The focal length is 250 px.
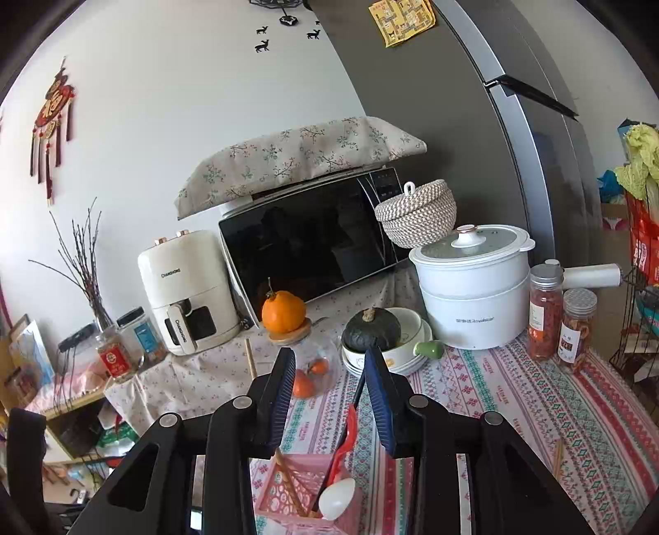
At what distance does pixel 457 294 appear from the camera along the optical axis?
0.363 meters

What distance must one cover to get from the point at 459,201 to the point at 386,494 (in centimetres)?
71.4

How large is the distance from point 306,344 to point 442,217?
342 mm

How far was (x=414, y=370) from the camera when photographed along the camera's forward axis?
401 millimetres

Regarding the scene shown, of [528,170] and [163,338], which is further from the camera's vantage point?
[163,338]

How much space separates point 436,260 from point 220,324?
0.505m

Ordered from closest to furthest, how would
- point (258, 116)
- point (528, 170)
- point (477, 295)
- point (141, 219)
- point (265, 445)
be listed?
point (265, 445) → point (477, 295) → point (528, 170) → point (141, 219) → point (258, 116)

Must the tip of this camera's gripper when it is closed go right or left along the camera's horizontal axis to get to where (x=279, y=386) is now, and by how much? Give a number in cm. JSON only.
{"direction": "left", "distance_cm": 2.0}

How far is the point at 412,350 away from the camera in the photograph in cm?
38.6

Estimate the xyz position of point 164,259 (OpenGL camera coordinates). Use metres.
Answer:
(-0.393, 0.070, -0.503)

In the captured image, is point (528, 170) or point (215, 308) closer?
point (528, 170)

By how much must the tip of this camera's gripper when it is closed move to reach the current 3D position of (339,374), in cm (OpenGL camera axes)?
(1.5, -13.1, -35.4)

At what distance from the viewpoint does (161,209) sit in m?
0.676

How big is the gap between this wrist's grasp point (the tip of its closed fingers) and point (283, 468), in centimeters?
17.1

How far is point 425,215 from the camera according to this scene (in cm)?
42.3

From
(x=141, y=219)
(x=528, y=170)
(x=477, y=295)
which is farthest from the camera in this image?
(x=141, y=219)

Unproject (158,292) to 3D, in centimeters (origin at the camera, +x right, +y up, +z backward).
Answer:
(-42.1, -0.7, -51.5)

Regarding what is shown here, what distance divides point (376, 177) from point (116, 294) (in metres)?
0.909

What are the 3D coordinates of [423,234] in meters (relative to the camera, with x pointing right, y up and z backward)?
(0.172, 0.103, -0.446)

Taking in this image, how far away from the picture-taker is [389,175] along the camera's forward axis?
57.7 centimetres

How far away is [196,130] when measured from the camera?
2.185 ft

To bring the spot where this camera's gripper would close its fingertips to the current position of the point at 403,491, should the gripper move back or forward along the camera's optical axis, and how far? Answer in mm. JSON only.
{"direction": "forward", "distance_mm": 87}

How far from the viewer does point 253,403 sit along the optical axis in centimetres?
7.3

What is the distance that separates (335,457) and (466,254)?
0.341 m

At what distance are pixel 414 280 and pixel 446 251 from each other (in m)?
0.297

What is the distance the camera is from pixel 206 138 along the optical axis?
686 mm

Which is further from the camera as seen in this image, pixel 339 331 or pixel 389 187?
pixel 389 187
